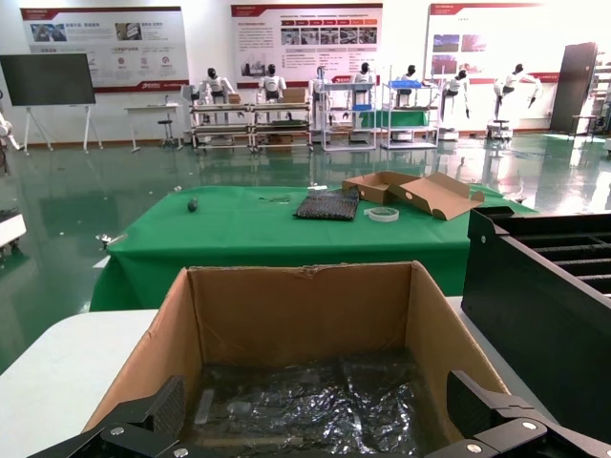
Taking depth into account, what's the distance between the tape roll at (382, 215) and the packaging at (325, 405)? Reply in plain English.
The packaging at (325, 405) lies at a distance from the tape roll at (382, 215) of about 0.80 m.
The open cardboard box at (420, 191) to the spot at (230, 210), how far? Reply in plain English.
The open cardboard box at (420, 191) and the spot at (230, 210) are 0.59 m apart.
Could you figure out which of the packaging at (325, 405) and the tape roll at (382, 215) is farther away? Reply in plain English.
Given the packaging at (325, 405) and the tape roll at (382, 215), the farther one from the lens is the tape roll.
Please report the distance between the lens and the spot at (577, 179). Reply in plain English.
The camera sees the spot at (577, 179) at a depth of 4.60 m.
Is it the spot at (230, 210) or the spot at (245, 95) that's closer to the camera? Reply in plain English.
Weighing the spot at (230, 210) against the spot at (245, 95) for camera distance, the nearer is the spot at (230, 210).
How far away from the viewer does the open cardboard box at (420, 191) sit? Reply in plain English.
The open cardboard box at (420, 191) lies at roughly 1.16 m from the camera.
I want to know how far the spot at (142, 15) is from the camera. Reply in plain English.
The image puts the spot at (142, 15) at a depth of 6.83 m.
